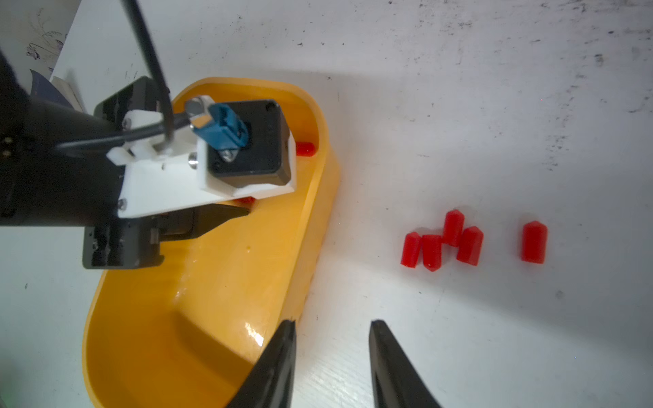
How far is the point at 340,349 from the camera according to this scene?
0.577 ft

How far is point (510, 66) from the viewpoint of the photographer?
175 millimetres

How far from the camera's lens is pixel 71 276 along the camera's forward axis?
30.3 cm

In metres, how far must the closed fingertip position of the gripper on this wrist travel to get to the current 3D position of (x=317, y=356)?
0.106

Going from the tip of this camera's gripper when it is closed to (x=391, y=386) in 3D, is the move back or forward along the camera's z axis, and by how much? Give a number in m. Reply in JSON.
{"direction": "back", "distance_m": 0.030}

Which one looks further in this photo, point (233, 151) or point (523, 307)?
point (523, 307)

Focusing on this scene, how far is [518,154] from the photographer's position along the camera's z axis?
0.532 ft

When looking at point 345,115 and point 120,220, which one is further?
point 345,115

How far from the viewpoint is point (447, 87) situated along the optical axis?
18.7cm

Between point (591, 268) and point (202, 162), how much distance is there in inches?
9.00

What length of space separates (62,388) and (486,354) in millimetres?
449

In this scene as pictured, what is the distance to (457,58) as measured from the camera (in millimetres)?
189

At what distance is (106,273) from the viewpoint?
0.180 metres

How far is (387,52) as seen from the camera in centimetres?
21.1

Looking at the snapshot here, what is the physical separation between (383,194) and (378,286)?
0.068m

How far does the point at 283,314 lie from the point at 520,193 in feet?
0.583

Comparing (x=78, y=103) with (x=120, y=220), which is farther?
(x=78, y=103)

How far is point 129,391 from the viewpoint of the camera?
0.549 ft

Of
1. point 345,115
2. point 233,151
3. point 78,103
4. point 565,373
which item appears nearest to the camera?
point 233,151

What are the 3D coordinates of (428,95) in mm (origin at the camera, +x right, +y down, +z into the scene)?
(84, -84, 191)

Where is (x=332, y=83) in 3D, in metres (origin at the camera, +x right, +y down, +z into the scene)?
(0.005, -0.108, 0.224)

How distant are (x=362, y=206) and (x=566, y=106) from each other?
0.155 m

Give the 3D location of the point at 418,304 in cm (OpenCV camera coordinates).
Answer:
(6.6, 6.8, 16.5)

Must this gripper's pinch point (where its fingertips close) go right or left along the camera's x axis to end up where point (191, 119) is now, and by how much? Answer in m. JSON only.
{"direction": "left", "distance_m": 0.056}

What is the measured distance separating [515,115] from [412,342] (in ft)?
0.559

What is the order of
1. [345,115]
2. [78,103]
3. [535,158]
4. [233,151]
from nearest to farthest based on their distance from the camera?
[233,151]
[535,158]
[345,115]
[78,103]

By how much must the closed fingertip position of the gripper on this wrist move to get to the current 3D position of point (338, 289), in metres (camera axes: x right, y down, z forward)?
(0.009, 0.015, 0.089)
